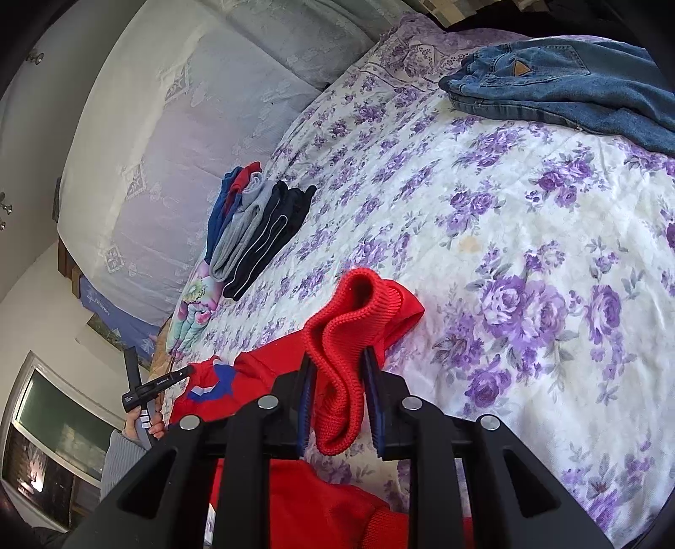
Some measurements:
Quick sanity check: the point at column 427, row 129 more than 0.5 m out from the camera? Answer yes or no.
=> no
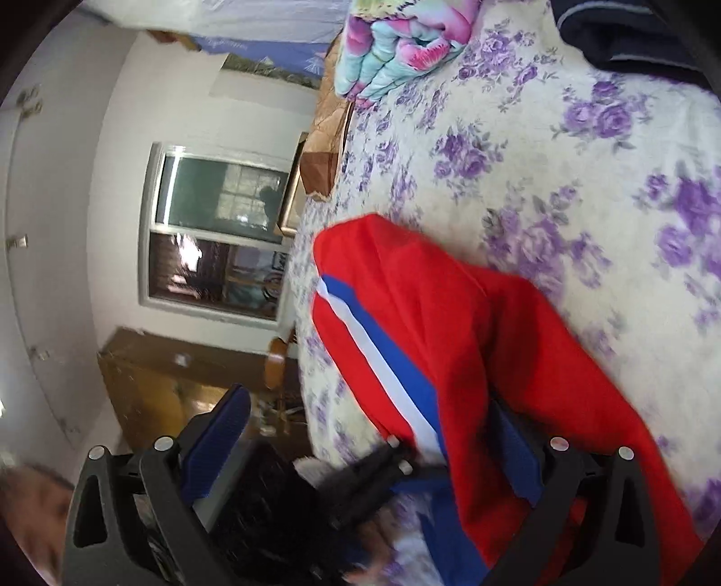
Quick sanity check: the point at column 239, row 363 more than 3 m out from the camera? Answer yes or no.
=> no
